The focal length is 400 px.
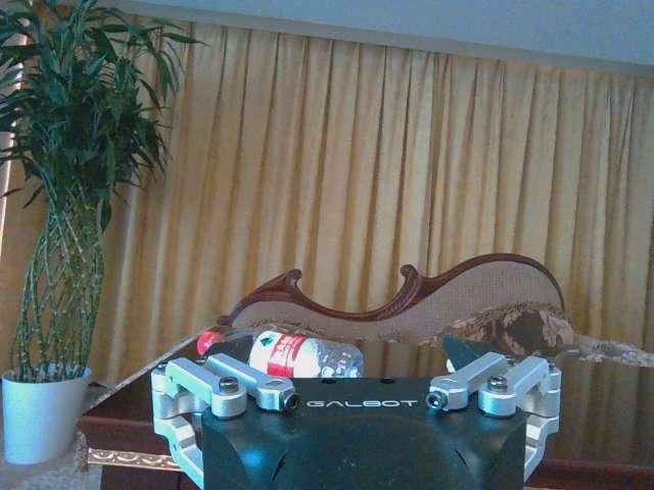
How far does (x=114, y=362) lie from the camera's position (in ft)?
7.92

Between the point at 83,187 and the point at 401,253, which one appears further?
the point at 401,253

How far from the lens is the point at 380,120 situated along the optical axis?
254.2 cm

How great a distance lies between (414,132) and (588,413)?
2.25 meters

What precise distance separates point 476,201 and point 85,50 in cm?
227.6

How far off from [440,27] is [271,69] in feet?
3.39

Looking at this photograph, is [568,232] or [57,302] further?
[568,232]

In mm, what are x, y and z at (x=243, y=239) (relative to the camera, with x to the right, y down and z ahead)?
(-525, -67, 2495)

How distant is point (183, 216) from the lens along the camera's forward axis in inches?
97.42

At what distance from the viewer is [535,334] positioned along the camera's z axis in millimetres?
1696

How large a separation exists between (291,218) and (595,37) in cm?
194.2

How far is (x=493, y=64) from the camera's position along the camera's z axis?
2616mm

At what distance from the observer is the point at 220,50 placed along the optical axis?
98.65 inches

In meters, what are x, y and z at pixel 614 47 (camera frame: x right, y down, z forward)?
(1.591, -1.129, 2.222)

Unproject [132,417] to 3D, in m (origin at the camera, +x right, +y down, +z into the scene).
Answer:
(-0.174, 0.148, 0.355)

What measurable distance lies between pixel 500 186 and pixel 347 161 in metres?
1.00

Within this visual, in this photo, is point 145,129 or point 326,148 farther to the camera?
point 326,148

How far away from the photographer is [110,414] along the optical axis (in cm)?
35.4

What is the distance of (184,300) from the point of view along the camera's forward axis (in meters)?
2.48

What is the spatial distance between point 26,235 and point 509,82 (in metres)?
3.19

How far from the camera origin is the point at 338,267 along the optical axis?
2.50 metres
